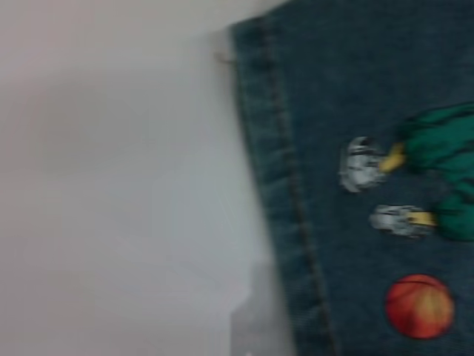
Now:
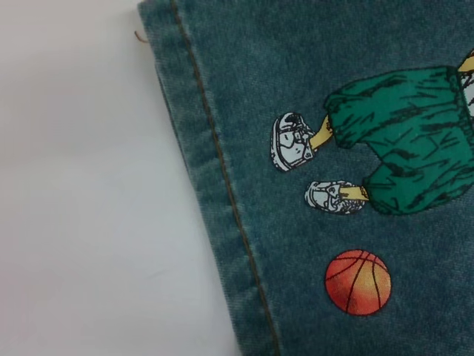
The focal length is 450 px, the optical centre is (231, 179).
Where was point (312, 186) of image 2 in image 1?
[379, 209]
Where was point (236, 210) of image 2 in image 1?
[303, 228]
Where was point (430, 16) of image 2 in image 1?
out of view
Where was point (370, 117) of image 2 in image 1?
[443, 145]
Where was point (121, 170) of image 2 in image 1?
[191, 181]
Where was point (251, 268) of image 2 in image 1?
[314, 287]
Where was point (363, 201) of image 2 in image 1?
[429, 226]
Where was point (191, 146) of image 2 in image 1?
[264, 163]
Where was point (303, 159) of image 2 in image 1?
[371, 181]
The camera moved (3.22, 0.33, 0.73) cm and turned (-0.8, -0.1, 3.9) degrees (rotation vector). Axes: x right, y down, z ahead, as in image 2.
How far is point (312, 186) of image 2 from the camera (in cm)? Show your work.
In image 1: (379, 209)
Lens distortion: small
Corrected for the turn = (379, 209) rotated by (0.8, 0.1, -3.9) degrees = (381, 193)
Disparity in x = 381 - 312 = 69 px
Pixels from centre = 381 - 231 = 150 px
Depth = (focal length × move right - pixels from centre × move ahead) / disparity = (450 × 3.22 - 150 × 0.73) / 69 = (1449 - 109.5) / 69 = 1339.5 / 69 = 19.4 cm
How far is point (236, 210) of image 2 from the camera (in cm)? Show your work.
In image 1: (303, 228)
Lens distortion: small
Corrected for the turn = (303, 228) rotated by (0.8, 0.1, -3.9) degrees = (307, 217)
Disparity in x = 307 - 236 = 71 px
Pixels from centre = 307 - 231 = 76 px
Depth = (focal length × move right - pixels from centre × move ahead) / disparity = (450 × 3.22 - 76 × 0.73) / 71 = (1449 - 55.48) / 71 = 1393.52 / 71 = 19.6 cm
